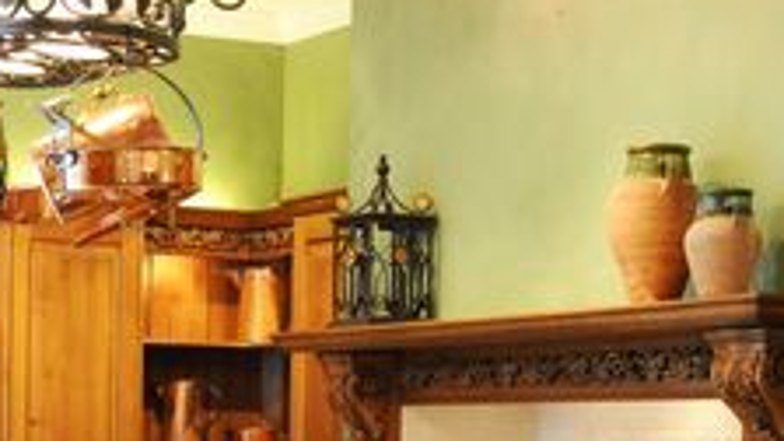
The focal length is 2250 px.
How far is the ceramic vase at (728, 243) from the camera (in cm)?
519.5
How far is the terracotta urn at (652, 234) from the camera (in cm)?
543.8
